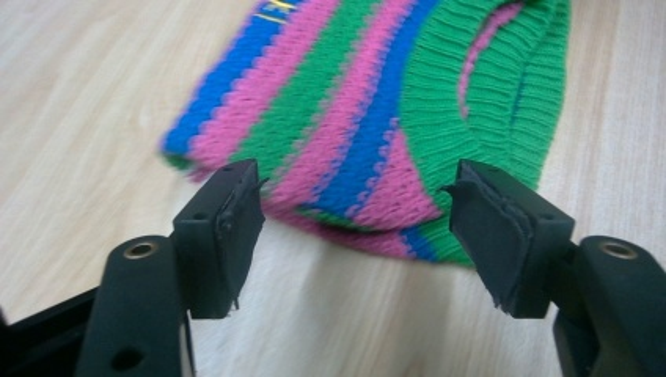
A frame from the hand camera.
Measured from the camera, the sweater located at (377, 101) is 0.14 m away.
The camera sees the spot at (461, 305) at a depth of 0.11 m.
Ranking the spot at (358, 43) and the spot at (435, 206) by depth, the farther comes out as the spot at (358, 43).
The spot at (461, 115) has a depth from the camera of 0.13 m.
